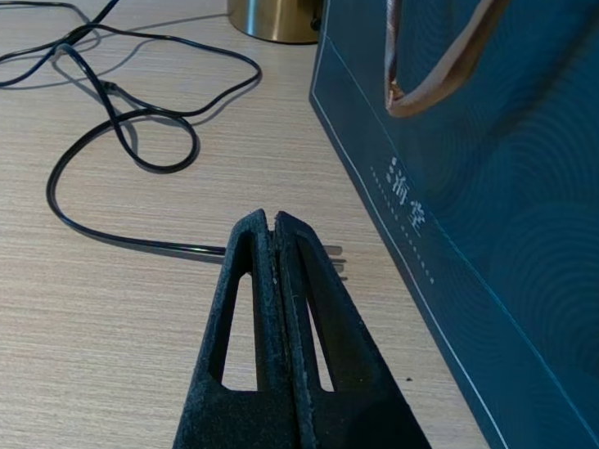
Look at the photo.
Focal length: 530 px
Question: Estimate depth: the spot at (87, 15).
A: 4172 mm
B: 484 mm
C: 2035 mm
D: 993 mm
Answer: B

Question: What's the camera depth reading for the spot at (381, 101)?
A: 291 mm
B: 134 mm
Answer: A

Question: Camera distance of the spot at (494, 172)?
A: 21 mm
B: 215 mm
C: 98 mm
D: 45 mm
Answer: B

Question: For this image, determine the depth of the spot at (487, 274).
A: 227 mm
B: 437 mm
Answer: A

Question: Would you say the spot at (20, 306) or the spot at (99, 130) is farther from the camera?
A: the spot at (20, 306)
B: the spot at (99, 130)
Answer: B

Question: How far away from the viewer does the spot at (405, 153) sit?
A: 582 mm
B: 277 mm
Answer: B

